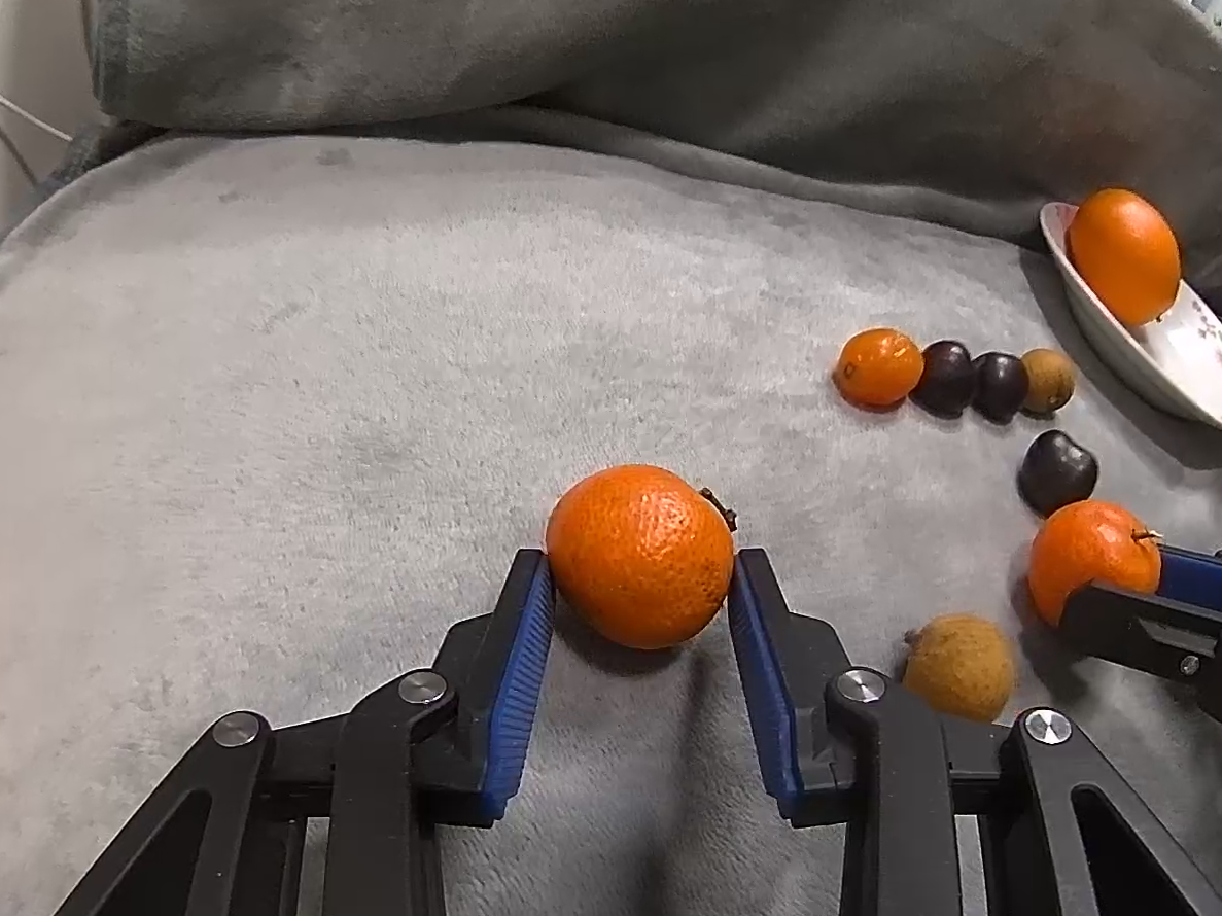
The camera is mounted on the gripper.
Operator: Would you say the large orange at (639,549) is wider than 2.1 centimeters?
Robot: Yes.
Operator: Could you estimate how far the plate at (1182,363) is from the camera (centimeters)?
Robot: Around 27.2 centimeters.
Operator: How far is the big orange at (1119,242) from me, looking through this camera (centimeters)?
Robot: The camera is 25.1 centimeters from the big orange at (1119,242).
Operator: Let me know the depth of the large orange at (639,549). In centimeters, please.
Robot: I'd say 10.6 centimeters.
